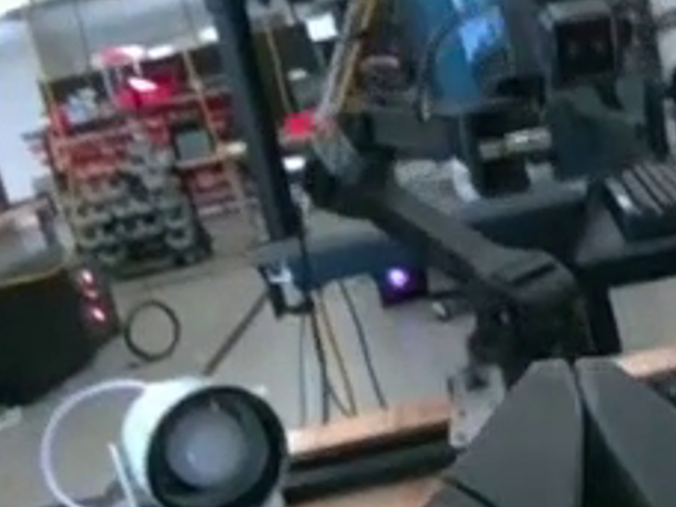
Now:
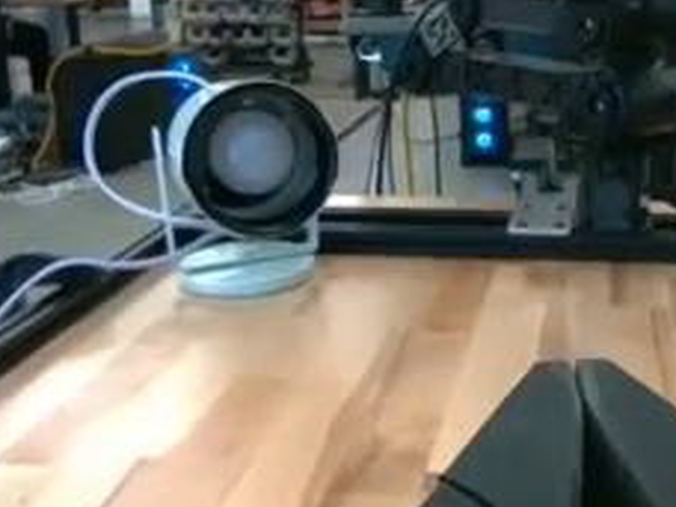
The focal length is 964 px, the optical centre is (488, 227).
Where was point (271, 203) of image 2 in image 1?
[233, 490]
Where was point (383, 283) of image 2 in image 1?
out of view
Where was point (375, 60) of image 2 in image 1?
[286, 280]
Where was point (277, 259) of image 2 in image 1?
out of view
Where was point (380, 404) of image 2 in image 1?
out of view
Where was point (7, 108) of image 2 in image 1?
out of view
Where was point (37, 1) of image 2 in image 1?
out of view
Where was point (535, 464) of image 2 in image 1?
on the gripper
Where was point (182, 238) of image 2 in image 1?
out of view
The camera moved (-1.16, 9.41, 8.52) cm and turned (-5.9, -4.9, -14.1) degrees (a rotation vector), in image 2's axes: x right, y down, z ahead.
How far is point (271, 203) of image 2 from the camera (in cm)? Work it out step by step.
Same point in image 1: (233, 490)
Lens distortion: small
Corrected for the turn = (233, 490) rotated by (5.9, 4.9, 14.1) degrees = (281, 326)
Shift in y = 326 − 203 = 123 px
Pixels from centre = 326 − 227 = 99 px
Depth = (focal length × move down − pixels from centre × move ahead) ÷ shift = (964 × 9.41 − 99 × 8.52) ÷ 123 = (9071.24 − 843.48) ÷ 123 = 8227.76 ÷ 123 = 66.9 cm
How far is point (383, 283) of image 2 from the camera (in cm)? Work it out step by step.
Same point in image 1: out of view, so can't triangulate
Depth by eye ≈ 72.3 cm
